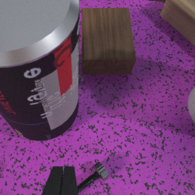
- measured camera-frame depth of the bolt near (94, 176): 173mm
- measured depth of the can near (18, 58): 86mm
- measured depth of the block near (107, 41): 209mm
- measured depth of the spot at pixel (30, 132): 166mm
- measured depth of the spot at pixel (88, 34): 211mm
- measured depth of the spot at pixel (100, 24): 218mm
